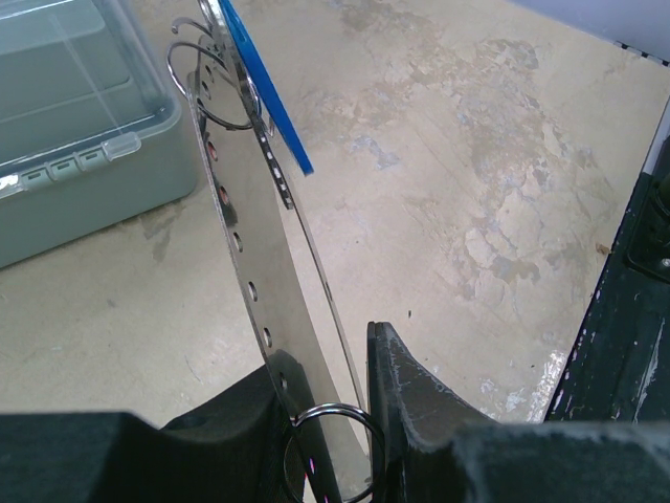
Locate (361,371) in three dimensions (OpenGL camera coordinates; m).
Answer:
(0.023, -0.102, -0.381)

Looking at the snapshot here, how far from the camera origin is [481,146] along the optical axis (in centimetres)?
49.9

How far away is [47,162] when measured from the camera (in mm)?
343

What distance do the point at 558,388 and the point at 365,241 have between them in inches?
8.56

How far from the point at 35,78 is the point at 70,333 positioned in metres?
0.21

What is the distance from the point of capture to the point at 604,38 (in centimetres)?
63.3

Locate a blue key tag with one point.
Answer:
(268,94)

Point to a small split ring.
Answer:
(335, 452)

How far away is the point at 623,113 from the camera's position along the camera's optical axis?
522mm

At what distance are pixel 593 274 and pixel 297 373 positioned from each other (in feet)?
1.35

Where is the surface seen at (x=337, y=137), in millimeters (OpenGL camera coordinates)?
(4, 127, -506)

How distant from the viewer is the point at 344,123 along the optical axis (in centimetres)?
51.6

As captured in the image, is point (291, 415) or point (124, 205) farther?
point (124, 205)

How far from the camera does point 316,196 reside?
1.535 feet

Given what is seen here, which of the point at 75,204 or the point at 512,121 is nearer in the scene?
the point at 75,204

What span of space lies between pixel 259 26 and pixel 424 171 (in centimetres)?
30.8

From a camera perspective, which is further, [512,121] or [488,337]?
[512,121]

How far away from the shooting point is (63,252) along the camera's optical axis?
44.0 centimetres

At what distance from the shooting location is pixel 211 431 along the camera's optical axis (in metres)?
0.07
